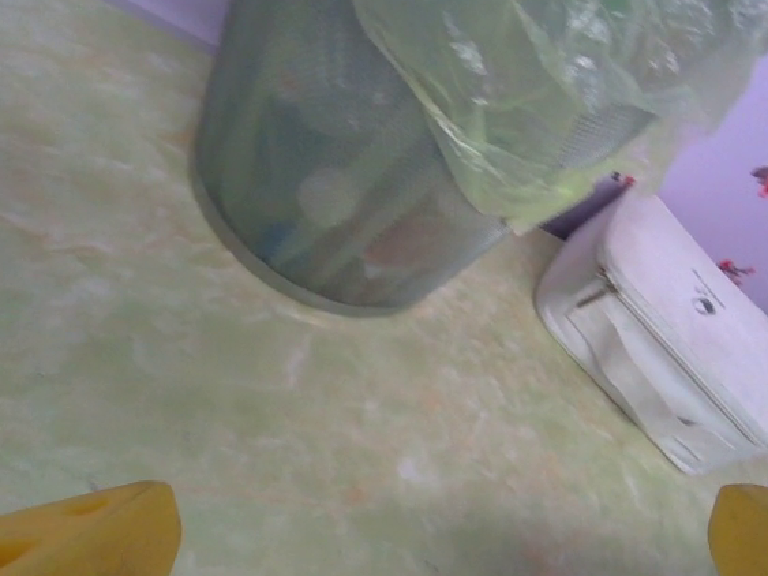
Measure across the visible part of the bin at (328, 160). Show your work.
Physical size ~ 20.9 cm
Opposite edges: (225, 24), (410, 304)
Size in pixels = sqrt((410 - 225)**2 + (304 - 24)**2) = 336 px
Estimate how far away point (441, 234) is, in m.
0.31
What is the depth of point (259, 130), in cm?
29.1
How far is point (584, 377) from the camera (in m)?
0.51
